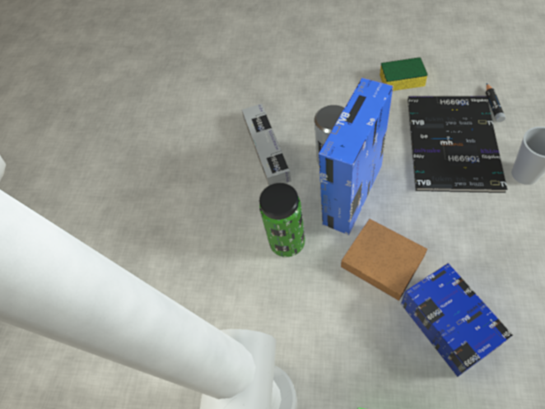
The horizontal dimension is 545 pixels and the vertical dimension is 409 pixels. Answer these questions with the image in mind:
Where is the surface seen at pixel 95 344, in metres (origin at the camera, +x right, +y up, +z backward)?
(-0.109, -0.086, -0.282)

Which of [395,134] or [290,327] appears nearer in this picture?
[290,327]

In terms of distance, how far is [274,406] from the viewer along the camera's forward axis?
22.78 inches

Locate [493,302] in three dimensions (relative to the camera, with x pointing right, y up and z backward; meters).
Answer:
(0.344, -0.152, -0.681)

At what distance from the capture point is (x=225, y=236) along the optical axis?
800 millimetres

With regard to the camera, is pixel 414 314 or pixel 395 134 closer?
pixel 414 314

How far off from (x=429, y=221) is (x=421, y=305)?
0.186 meters

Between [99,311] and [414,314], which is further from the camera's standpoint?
[414,314]

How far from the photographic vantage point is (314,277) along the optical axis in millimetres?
739

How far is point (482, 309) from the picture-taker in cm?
61.9

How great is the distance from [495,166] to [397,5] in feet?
1.735

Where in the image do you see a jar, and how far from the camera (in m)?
(282,219), 0.655 m

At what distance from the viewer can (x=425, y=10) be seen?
1.062m

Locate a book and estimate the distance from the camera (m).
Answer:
(454,145), 0.830 m

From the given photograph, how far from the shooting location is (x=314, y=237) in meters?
0.778

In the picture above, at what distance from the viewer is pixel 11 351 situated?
738 mm

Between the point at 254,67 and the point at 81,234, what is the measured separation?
52.2 cm

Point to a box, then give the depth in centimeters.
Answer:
(384, 258), 71.1 centimeters

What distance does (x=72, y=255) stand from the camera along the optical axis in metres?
0.251

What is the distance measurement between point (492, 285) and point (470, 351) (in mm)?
148
